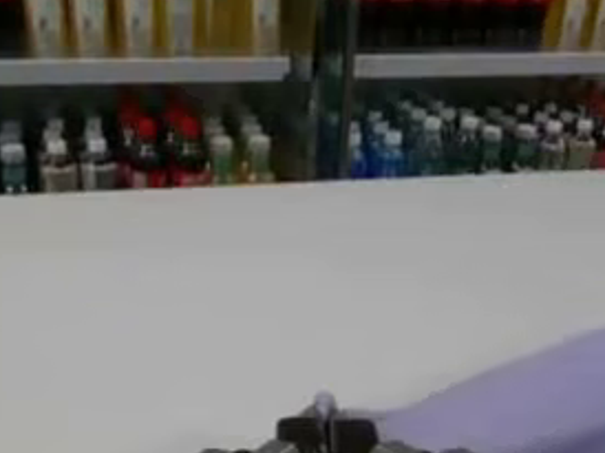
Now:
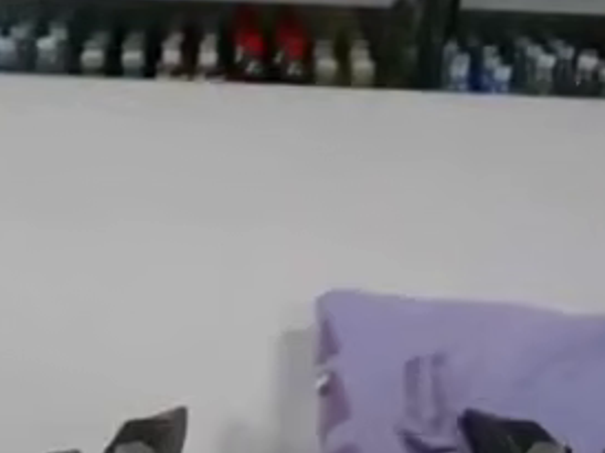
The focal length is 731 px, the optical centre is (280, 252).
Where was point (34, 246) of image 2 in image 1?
[68, 445]
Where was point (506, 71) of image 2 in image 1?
[397, 136]
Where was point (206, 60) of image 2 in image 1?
[93, 148]
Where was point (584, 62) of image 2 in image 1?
[466, 122]
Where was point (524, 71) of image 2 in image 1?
[413, 135]
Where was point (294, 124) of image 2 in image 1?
[300, 232]
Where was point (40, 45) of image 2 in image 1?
out of view
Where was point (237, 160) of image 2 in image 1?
[261, 285]
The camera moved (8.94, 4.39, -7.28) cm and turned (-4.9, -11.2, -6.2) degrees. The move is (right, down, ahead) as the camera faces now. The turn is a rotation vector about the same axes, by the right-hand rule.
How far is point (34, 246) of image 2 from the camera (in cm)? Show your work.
Match in image 1: (68, 445)
Lens distortion: small
With the camera's turn undone = (68, 445) rotated by (4.9, 11.2, 6.2) degrees = (203, 358)
Parallax in x = 203 - 34 = 169 px
Pixels from centre = 203 - 280 = -77 px
Depth = (focal length * move right - pixels from centre * move ahead) / parallax = (731 * 8.94 - (-77) * (-7.28)) / 169 = (6535.14 - 560.56) / 169 = 5974.58 / 169 = 35.4 cm
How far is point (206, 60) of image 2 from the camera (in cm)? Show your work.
Match in image 1: (93, 148)
Lens distortion: small
With the camera's turn undone = (93, 148) rotated by (4.9, 11.2, 6.2) degrees = (253, 75)
Parallax in x = 253 - 206 = 47 px
Pixels from centre = 253 - 280 = -27 px
Depth = (focal length * move right - pixels from centre * move ahead) / parallax = (731 * 8.94 - (-27) * (-7.28)) / 47 = (6535.14 - 196.56) / 47 = 6338.58 / 47 = 134.9 cm
